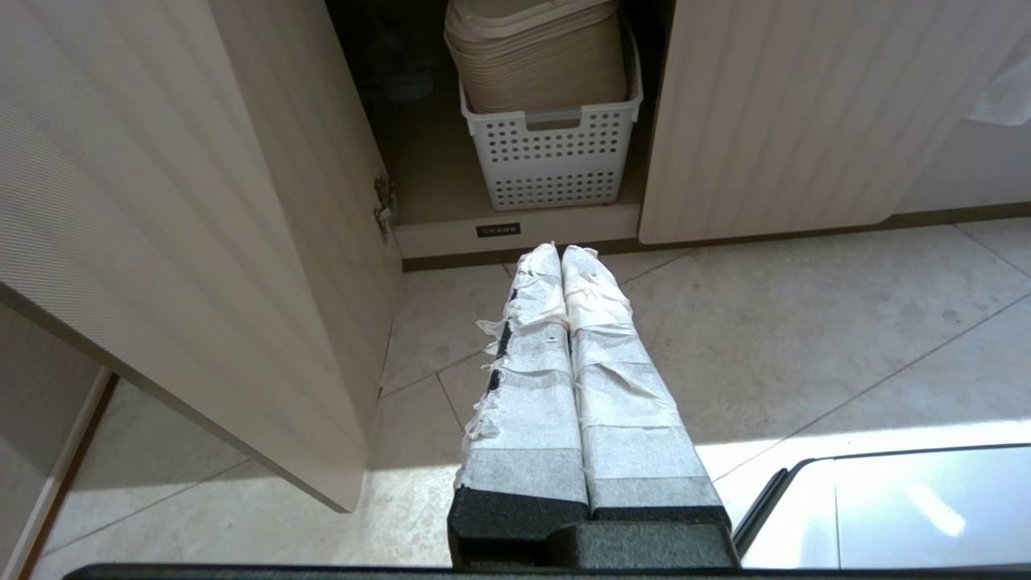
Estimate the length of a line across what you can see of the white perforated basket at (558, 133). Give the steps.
Actual size: about 24.9 cm
Edge pixels: (479, 159), (638, 108)
Apparent size = sqrt((638 - 479)^2 + (159 - 108)^2) = 167 px
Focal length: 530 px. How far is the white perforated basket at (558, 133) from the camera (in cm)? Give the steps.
Distance = focal length * actual size / apparent size = 530 * 24.9 / 167 = 79.0 cm
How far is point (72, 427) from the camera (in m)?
0.79
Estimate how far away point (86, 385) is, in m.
0.82
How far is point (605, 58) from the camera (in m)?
0.74
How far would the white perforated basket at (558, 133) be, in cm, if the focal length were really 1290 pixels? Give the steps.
Distance = focal length * actual size / apparent size = 1290 * 24.9 / 167 = 192.3 cm
